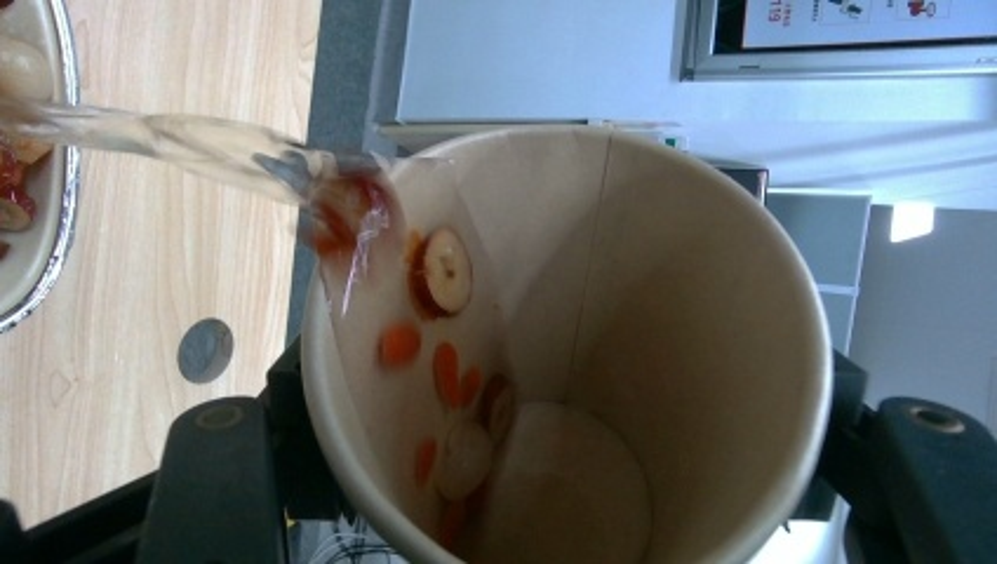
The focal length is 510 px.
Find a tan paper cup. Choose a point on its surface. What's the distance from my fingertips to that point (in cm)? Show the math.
Where the fingertips would meet: pixel (537, 311), depth ≈ 11.2 cm
Tan paper cup: pixel (643, 316), depth ≈ 11.7 cm
Ahead = object depth - fingertip depth = 11.7 - 11.2 = 0.5 cm
Right of the fingertips ≈ 2.5 cm
Down from the fingertips ≈ 0.1 cm
Total distance = sqrt(ahead^2 + right^2 + down^2) = sqrt(0.5^2 + 2.5^2 + 0.1^2) = 2.6 cm
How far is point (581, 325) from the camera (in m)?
0.13
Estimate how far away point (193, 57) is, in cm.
34.8
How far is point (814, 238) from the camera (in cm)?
180.0
